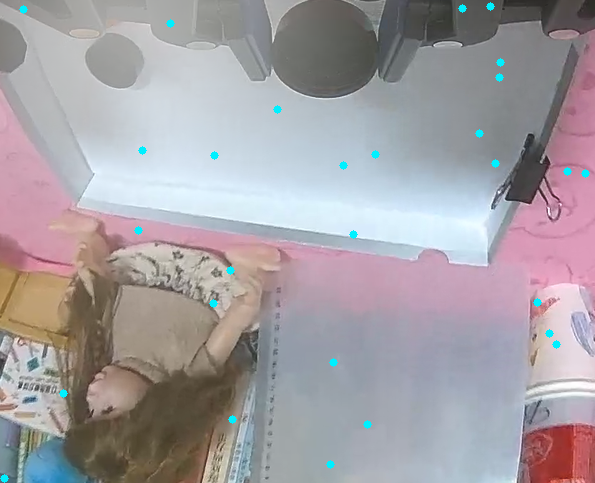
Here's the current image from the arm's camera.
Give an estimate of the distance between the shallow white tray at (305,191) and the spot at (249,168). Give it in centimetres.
roughly 4.0 centimeters
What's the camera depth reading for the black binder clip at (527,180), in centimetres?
roughly 25.4 centimeters
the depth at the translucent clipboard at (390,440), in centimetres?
roughly 41.0 centimeters
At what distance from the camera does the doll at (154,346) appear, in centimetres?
roughly 45.0 centimeters
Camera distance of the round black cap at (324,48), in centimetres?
roughly 15.4 centimeters
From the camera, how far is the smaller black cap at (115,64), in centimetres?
roughly 27.6 centimeters
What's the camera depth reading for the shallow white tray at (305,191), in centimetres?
roughly 35.1 centimeters
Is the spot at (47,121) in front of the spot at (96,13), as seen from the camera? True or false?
false
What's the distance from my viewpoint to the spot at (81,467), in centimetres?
roughly 39.7 centimeters
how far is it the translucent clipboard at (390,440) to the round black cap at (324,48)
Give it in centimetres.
roughly 34.5 centimeters
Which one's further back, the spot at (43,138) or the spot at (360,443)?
the spot at (360,443)
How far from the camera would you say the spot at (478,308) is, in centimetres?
roughly 39.6 centimeters
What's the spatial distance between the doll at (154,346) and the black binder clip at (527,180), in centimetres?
roughly 33.5 centimeters
